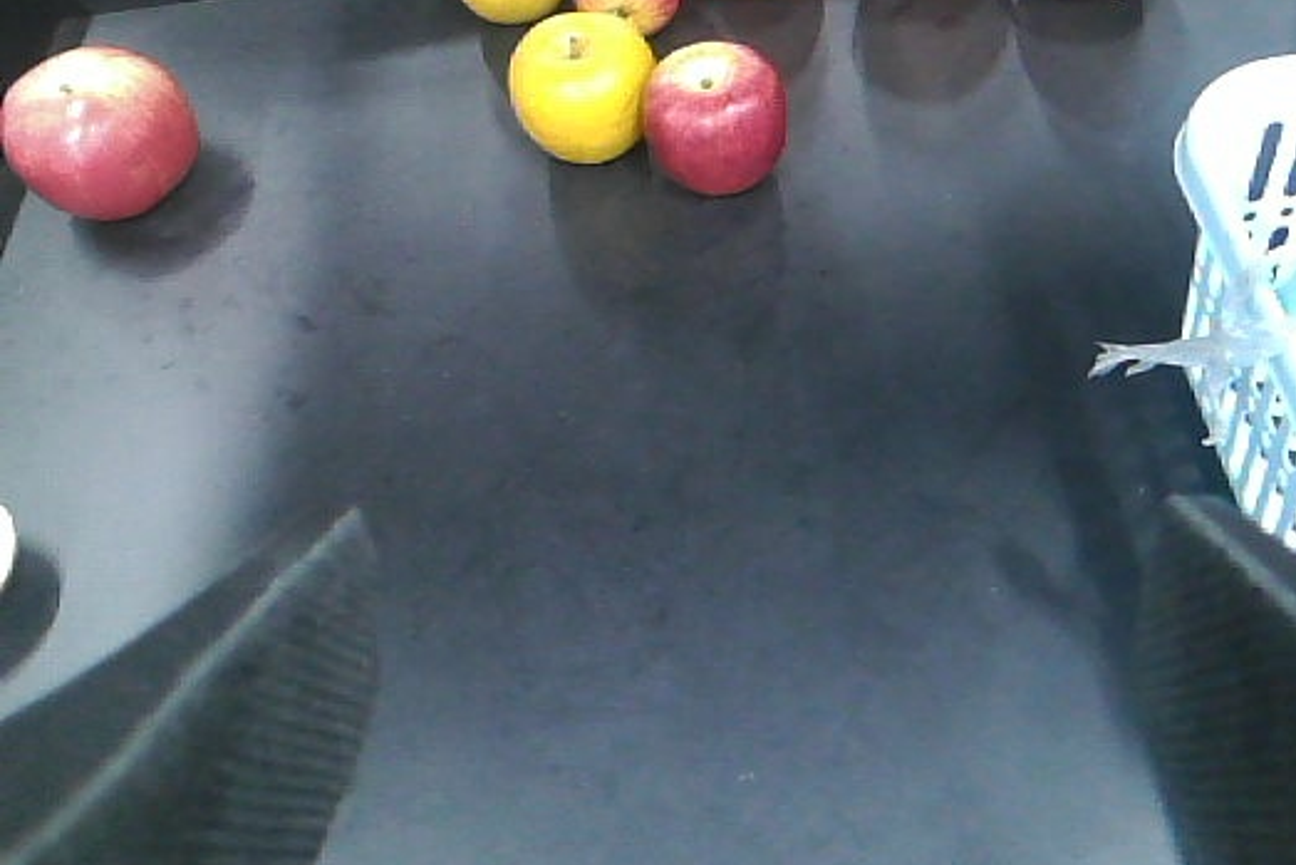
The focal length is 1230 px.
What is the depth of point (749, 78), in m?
0.616
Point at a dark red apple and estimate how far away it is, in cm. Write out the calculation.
Pixel: (95, 120)
Edge pixels: (100, 48), (100, 219)
Span in the image = 219 - 48 = 171 px
True span ≈ 8.8 cm
Distance from the camera = focal length · true span / span in the image = 1230 · 8.8 / 171 = 63.3 cm
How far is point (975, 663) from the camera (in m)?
0.485
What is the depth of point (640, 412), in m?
0.570
